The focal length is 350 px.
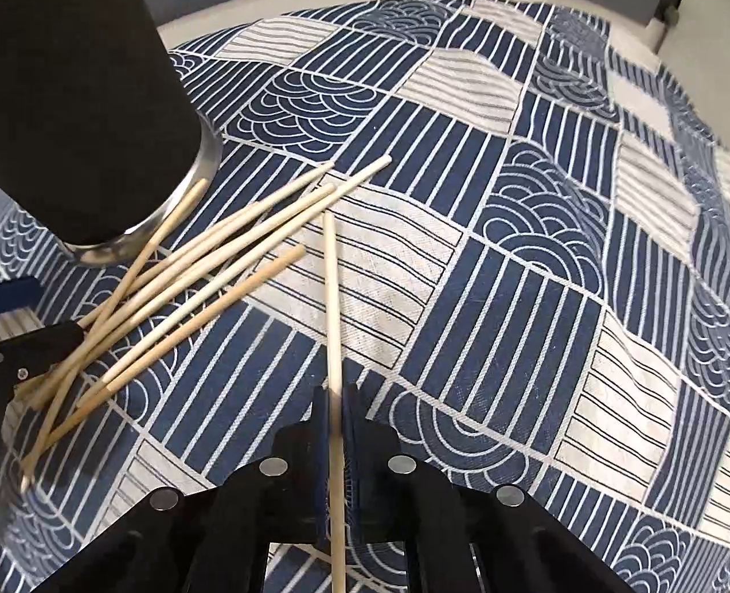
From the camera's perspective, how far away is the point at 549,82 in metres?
0.20

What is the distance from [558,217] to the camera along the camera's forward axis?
159 mm

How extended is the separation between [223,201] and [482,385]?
14.4 cm

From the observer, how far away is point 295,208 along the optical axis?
15.5 centimetres

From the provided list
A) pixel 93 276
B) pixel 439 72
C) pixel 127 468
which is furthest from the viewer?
pixel 439 72

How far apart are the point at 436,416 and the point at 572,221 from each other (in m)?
0.12

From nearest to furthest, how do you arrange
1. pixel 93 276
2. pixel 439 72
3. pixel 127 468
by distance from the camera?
pixel 127 468, pixel 93 276, pixel 439 72

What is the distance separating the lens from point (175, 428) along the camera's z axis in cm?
12.1

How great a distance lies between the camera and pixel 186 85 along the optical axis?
197 mm

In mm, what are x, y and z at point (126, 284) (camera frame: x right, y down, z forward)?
(-110, -7, 137)

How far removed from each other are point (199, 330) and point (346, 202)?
8.7 centimetres

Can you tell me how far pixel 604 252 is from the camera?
15.4cm

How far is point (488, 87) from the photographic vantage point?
194 mm

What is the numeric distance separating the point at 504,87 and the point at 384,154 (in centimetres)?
11.3

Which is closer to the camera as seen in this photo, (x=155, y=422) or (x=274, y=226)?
(x=155, y=422)

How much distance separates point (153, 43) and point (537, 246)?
0.19 metres

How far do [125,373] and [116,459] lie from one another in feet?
0.13

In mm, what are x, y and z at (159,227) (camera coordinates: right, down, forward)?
(-99, -35, 149)

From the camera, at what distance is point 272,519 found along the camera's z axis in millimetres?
63

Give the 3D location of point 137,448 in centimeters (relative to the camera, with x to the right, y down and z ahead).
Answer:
(-9.5, 6.4, 11.6)

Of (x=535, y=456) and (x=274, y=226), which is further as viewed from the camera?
(x=274, y=226)

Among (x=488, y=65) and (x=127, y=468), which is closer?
(x=127, y=468)

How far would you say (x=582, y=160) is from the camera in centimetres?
17.7
